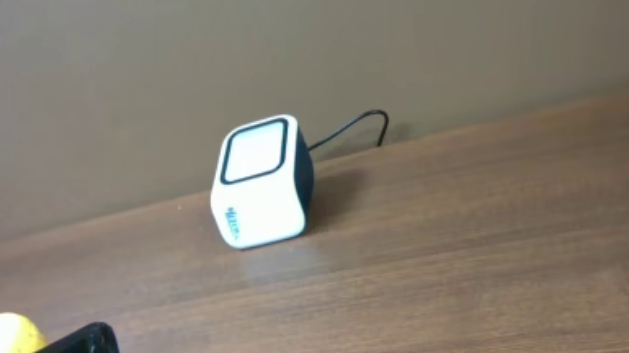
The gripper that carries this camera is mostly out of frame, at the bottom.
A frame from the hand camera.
The white barcode scanner near (x=267, y=174) is located 0.431 m from the end effector's fingertips.
The gap from the gripper tips to the round yellow container near (x=5, y=337) is around 0.352 m.
